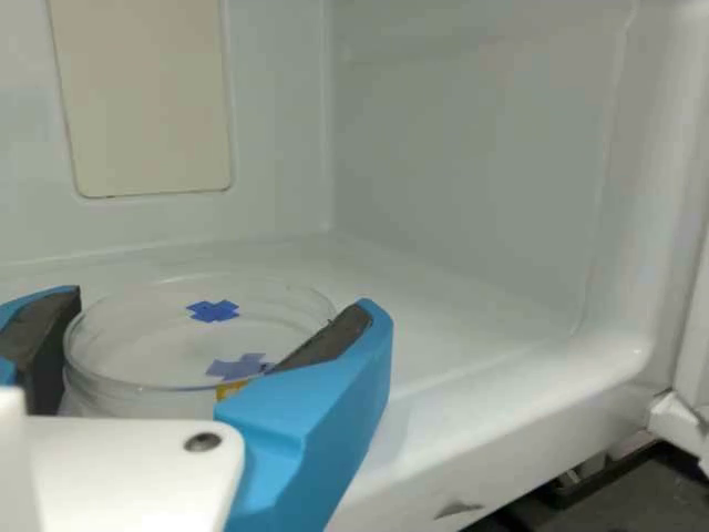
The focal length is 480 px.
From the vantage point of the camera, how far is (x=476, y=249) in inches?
10.67

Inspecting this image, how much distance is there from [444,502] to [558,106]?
16.8 cm

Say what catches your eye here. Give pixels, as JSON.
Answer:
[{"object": "petri dish", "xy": [189, 347]}]

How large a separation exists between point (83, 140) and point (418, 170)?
0.217 meters

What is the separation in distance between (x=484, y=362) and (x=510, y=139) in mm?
112

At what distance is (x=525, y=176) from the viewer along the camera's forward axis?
23.5 centimetres

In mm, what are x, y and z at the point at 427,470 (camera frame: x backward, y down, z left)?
(-147, 62, -21)

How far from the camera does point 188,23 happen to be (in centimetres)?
32.9

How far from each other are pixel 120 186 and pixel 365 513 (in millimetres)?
286

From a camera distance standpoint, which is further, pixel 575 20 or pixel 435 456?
pixel 575 20

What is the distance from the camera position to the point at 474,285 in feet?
0.905

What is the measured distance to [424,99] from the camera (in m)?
0.290

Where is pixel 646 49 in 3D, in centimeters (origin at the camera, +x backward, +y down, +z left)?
(-17.9, -7.9, -10.5)

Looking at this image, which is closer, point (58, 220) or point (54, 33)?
point (54, 33)

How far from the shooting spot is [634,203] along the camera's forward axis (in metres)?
0.190

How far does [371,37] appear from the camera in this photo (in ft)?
1.066

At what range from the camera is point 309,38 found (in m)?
0.366

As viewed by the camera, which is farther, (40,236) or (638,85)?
(40,236)
